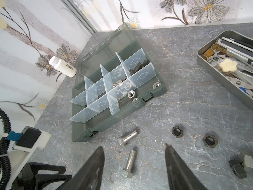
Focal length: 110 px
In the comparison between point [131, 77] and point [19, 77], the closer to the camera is point [131, 77].
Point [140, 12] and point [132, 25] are 7.8 centimetres apart.
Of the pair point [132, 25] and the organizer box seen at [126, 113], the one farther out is point [132, 25].
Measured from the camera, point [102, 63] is 47.3 centimetres away.
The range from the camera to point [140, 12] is 41.1 centimetres.
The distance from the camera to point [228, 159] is 17.6 centimetres.
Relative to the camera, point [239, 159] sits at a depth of 16.3 centimetres.
